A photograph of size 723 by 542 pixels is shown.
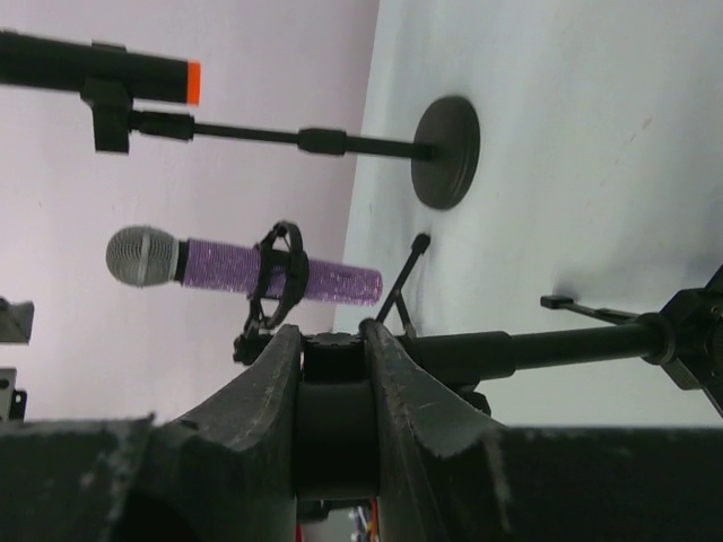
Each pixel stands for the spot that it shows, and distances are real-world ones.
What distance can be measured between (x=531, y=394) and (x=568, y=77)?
225 mm

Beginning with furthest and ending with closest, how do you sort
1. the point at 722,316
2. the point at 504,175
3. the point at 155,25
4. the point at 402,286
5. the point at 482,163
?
the point at 155,25 > the point at 402,286 > the point at 482,163 > the point at 504,175 > the point at 722,316

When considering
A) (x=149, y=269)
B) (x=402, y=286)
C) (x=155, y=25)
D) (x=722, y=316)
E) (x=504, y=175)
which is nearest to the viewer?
(x=722, y=316)

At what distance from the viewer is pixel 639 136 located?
0.28 meters

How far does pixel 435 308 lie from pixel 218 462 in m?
0.46

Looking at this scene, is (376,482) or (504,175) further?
(504,175)

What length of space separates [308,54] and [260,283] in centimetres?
44.7

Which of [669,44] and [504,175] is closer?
[669,44]

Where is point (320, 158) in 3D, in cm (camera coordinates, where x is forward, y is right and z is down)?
(77.4, -6.7, -17.9)

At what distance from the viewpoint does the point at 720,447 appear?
0.03 m

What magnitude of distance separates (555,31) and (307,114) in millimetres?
457

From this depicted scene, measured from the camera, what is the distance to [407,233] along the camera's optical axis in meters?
0.57

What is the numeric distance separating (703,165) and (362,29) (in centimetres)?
59.0

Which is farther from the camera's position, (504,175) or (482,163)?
(482,163)

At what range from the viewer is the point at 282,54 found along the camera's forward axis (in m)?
0.70

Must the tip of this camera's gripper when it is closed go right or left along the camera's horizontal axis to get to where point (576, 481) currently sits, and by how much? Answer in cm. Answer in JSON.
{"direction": "right", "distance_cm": 2.2}

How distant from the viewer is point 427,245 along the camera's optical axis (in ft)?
1.69

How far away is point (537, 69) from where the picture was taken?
0.36m

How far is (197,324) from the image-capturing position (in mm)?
812

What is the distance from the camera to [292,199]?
78.3 centimetres

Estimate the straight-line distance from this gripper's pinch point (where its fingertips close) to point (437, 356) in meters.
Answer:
0.05

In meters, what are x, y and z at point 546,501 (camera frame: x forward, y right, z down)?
(0.034, 0.013, 0.016)

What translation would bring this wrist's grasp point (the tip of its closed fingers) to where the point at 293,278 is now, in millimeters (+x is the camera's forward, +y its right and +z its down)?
(254, -50, -12)

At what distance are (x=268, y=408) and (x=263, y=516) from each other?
0.02m

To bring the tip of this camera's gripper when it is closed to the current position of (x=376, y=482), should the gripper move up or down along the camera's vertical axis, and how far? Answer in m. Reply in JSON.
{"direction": "down", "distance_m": 0.028}

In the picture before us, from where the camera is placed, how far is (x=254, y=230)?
782 mm

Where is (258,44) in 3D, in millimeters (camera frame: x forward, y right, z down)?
(684, -148, -322)
